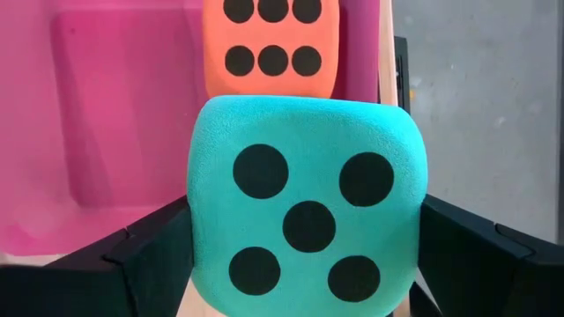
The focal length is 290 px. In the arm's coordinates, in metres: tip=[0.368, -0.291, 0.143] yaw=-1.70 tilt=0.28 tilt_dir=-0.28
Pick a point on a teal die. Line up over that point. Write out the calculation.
Teal die: pixel (307, 207)
Spot straight below the gripper: (308, 206)
Offset right in the image ~ -0.003 m
Offset up in the image ~ 0.005 m
Image right, in the arm's axes = (cos(yaw), sin(yaw)) = (cos(-1.70), sin(-1.70)) = (-0.129, -0.992)
Image up, in the arm's axes = (-sin(yaw), cos(yaw)) = (0.992, -0.129)
Move = offset right * image right + offset up * image up = -0.003 * (-0.129, -0.992) + 0.005 * (0.992, -0.129) = (0.005, 0.002) m
New position = tip + move = (0.368, -0.291) + (0.005, 0.002) = (0.373, -0.289) m
Distance to move = sqrt(0.005**2 + 0.002**2) = 0.005 m
Lined up already (within 0.02 m)? 0.005 < 0.02, so yes
